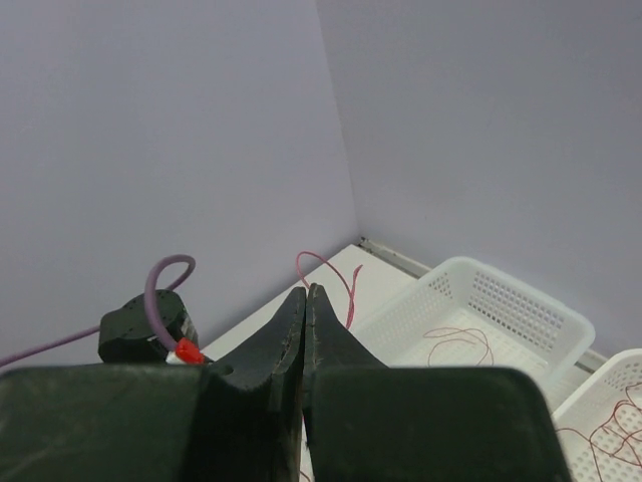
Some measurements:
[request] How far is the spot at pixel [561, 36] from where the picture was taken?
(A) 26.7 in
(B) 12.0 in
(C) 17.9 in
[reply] C
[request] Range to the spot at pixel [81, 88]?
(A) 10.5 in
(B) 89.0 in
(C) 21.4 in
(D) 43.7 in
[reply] C
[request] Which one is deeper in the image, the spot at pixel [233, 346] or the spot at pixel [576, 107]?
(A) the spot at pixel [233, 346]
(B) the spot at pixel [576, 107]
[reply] A
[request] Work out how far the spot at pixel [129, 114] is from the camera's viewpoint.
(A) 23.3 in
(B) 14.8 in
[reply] A
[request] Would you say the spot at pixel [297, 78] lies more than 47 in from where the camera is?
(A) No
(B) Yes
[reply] A
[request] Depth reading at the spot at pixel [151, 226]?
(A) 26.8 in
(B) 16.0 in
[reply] A
